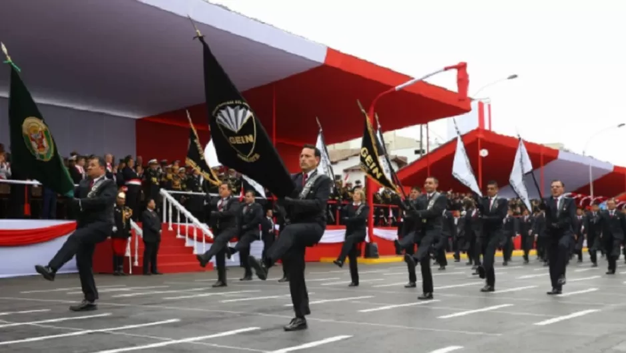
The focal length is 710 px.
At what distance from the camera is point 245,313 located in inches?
362

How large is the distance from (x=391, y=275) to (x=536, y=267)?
279 inches

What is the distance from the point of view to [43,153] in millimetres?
9000

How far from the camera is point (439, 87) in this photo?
27375 millimetres

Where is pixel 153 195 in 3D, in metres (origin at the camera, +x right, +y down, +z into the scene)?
(-4.46, 0.53, 19.95)

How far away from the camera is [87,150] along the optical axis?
88.4 ft

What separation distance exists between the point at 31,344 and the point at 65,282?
8836 millimetres

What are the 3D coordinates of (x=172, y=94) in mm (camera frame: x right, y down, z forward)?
(-5070, -2951, 25797)

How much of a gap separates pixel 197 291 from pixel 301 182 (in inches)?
216

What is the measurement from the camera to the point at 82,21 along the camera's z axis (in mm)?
17422

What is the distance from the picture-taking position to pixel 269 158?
23.5ft

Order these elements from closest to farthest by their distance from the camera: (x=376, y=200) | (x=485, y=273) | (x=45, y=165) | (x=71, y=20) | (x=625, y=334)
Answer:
(x=625, y=334), (x=45, y=165), (x=485, y=273), (x=71, y=20), (x=376, y=200)

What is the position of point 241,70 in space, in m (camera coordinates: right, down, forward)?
(-2.26, -3.33, 22.50)

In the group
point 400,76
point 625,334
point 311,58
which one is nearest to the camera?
point 625,334

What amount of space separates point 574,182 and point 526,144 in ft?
60.5

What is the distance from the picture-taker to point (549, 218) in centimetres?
1241

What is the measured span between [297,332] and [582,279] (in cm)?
1115

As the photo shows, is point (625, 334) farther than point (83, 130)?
No

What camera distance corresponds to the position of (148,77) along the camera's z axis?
2323 cm

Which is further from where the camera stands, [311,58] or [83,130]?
[83,130]

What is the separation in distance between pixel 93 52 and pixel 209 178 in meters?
6.20

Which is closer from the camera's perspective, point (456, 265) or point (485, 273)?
point (485, 273)

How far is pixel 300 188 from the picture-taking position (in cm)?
786
